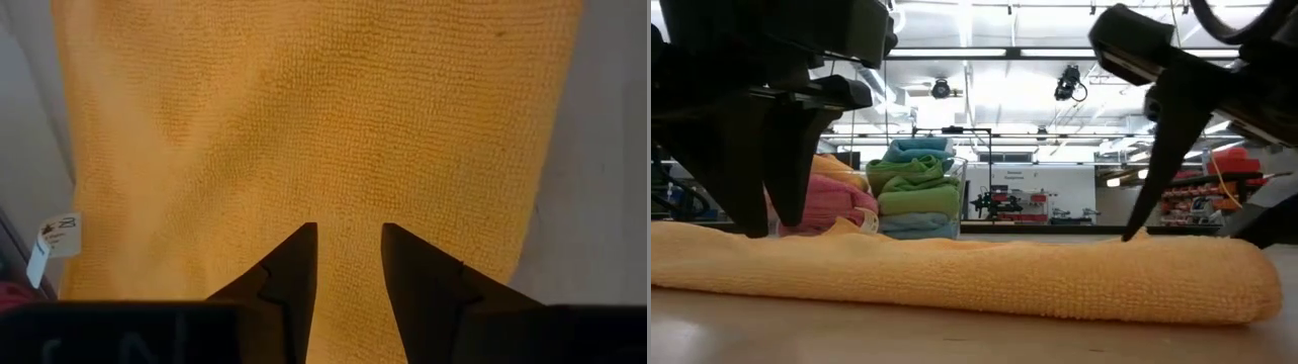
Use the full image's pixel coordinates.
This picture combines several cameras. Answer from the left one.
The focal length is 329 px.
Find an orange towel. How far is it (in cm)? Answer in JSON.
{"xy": [304, 132], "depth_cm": 13.1}
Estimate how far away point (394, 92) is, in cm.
11.9
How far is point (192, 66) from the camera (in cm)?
13.7
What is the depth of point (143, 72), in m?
0.142
